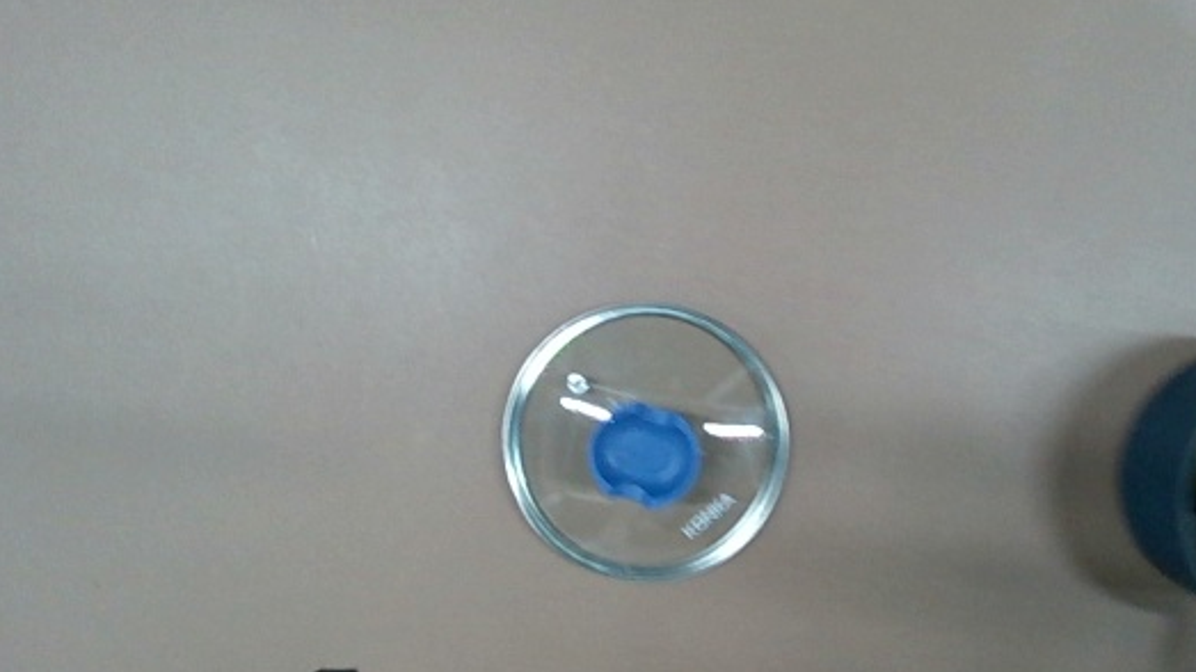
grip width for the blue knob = 6.1 cm
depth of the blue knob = 47.8 cm
